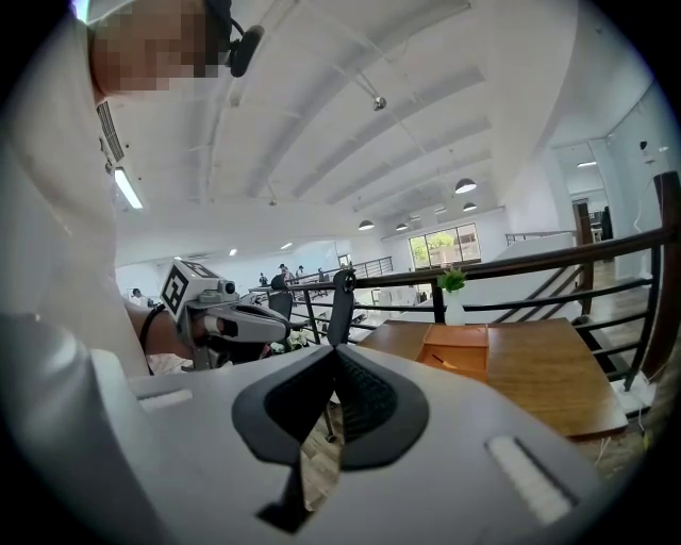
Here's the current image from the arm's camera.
Question: Could you estimate how far the point at 407,280 is from the camera in feet? Tell me briefly.
Answer: Somewhere near 3.2 feet.

Question: Give me the range from the camera to the point at 186,244. (Unit: feet) Answer in a sentence.
Answer: It's roughly 11.5 feet from the lens.

Question: Please give distance of the point at 326,171 from the point at 186,244. (Unit: feet) Tell me briefly.
Answer: Estimated: 14.2 feet.

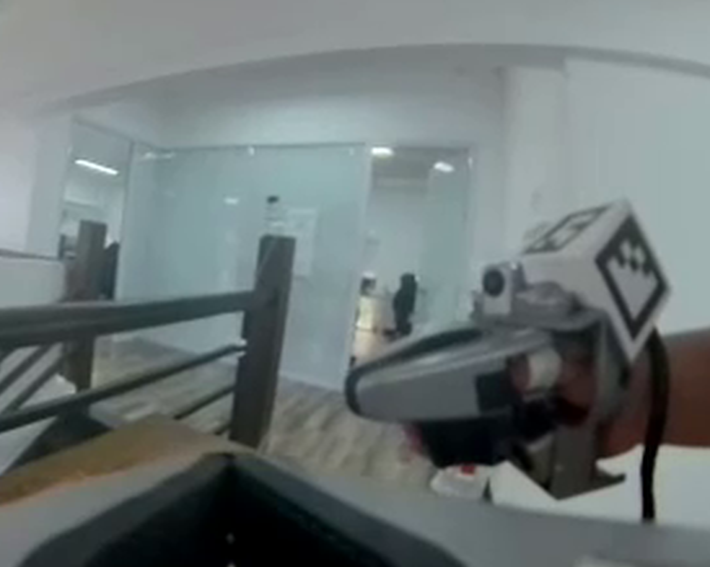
Question: Could you estimate how far the point at 234,335 is from the camera in feet? Tell me briefly.
Answer: Somewhere near 13.4 feet.

Question: Give me the range from the camera to the point at 32,472. (Unit: feet) Answer in a sentence.
Answer: It's roughly 1.7 feet from the lens.

Question: Please give distance of the point at 193,14 from the point at 395,451. (Unit: feet) Tell me briefly.
Answer: Estimated: 10.4 feet.

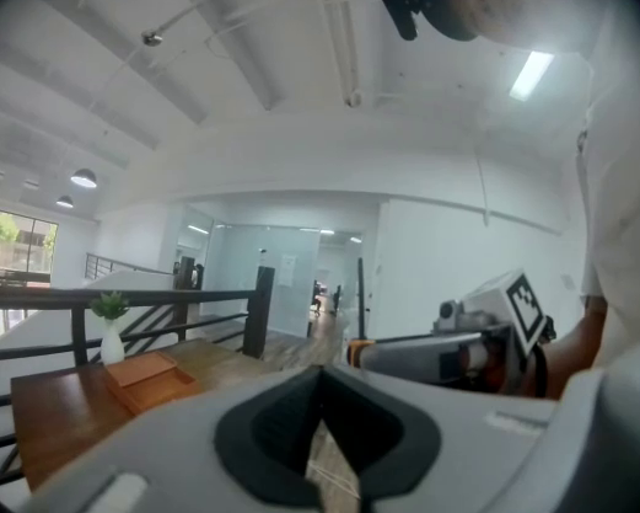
Question: Could you estimate how far the point at 444,206 is from the camera in feet? Tell me briefly.
Answer: Somewhere near 5.8 feet.

Question: Give me the range from the camera to the point at 378,292. (Unit: feet) Answer in a sentence.
Answer: It's roughly 5.8 feet from the lens.

Question: Please give distance of the point at 378,292 from the point at 272,163. (Unit: feet) Tell me briefly.
Answer: Estimated: 6.7 feet.

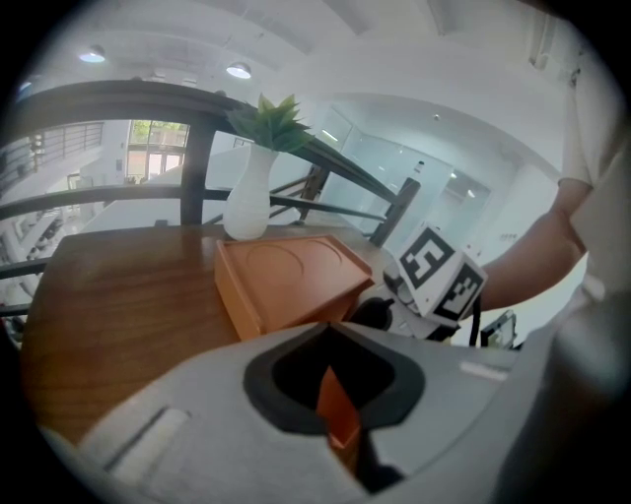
Question: Could you estimate how far the point at 200,298 is from the camera in feet? Tell me briefly.
Answer: Somewhere near 0.6 feet.

Question: Give me the range from the camera to the point at 223,176. (Unit: feet) Answer in a sentence.
Answer: It's roughly 4.7 feet from the lens.

Question: Please give distance of the point at 200,298 from the point at 251,201. (Unit: feet) Tell me briefly.
Answer: Estimated: 0.7 feet.

